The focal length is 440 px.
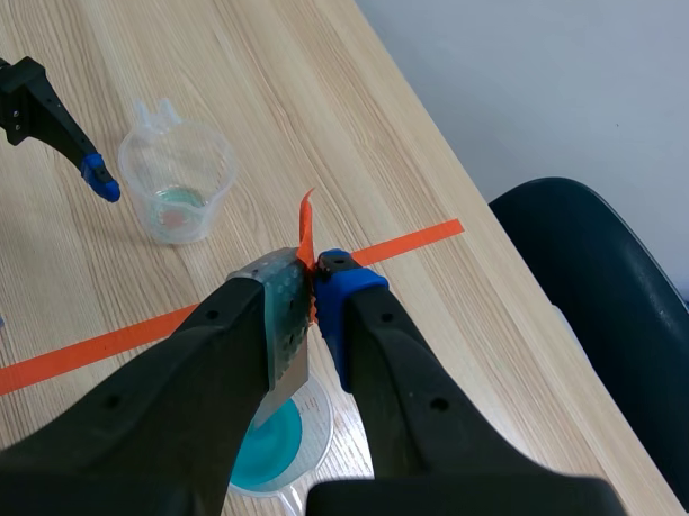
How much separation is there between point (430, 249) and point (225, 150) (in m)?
0.262

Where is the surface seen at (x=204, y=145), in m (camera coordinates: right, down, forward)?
(-0.136, -0.109, 0.430)

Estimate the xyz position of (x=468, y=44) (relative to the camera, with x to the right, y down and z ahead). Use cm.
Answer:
(26.9, -46.3, 93.8)

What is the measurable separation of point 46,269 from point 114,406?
390mm

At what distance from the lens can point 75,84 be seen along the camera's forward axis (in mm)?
473

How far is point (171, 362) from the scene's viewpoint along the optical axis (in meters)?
0.073

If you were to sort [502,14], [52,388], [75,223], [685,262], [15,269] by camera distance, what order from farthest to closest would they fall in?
[685,262] → [502,14] → [75,223] → [15,269] → [52,388]

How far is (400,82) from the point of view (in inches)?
25.73

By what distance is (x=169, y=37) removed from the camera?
1.791 ft

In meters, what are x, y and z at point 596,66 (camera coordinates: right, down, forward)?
(0.551, -0.420, 0.939)

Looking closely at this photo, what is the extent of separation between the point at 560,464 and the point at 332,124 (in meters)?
0.476

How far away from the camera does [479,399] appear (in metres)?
0.459

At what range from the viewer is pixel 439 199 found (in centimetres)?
57.1

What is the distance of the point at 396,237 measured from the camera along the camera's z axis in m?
0.520

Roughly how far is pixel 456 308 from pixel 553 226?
194 mm

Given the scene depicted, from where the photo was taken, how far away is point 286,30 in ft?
2.045

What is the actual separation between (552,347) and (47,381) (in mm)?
514

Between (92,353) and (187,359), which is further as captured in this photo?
(92,353)

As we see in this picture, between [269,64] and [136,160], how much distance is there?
0.756 ft

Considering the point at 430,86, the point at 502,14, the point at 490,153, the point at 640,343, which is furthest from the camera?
the point at 490,153

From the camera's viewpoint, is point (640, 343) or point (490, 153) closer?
point (640, 343)

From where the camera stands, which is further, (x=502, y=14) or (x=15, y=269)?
(x=502, y=14)

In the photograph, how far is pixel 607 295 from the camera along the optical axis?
21.60 inches
